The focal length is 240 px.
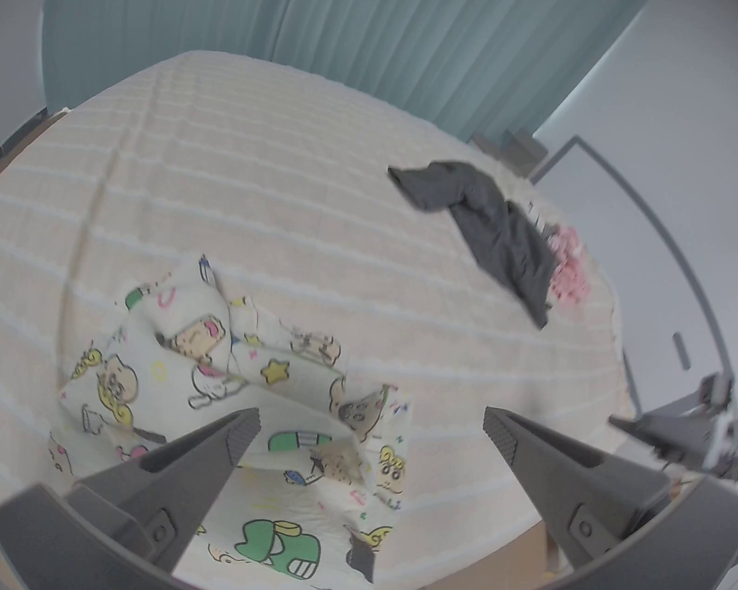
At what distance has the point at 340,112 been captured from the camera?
0.624 m

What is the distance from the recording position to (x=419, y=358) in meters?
0.302

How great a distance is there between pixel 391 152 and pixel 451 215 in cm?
24.8

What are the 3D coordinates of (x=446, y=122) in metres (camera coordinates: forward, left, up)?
(1.274, -0.487, 1.090)

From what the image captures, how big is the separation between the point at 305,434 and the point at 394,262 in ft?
0.935

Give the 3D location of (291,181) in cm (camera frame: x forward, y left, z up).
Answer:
(36.9, 13.0, 19.1)

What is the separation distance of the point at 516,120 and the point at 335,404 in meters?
1.997

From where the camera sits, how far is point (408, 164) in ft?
1.959

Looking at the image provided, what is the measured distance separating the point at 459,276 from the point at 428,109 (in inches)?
52.33

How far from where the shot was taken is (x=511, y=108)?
3.897 feet

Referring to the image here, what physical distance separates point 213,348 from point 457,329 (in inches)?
12.70

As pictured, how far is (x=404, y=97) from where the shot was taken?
1121 millimetres

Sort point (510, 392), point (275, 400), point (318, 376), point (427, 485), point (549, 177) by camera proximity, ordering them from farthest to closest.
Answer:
point (549, 177), point (510, 392), point (427, 485), point (318, 376), point (275, 400)

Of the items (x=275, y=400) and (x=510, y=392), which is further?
(x=510, y=392)

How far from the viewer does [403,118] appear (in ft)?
2.799

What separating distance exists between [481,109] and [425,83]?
43.4 cm

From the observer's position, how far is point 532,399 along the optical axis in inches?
13.99

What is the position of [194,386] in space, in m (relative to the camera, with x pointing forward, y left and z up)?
(0.121, 0.106, -0.056)

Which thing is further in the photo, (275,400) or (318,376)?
(318,376)

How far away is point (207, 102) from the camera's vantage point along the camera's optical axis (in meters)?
0.400

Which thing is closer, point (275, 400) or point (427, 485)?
point (275, 400)

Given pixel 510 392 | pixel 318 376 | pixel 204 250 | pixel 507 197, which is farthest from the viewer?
pixel 507 197

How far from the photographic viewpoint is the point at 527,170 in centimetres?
131.6
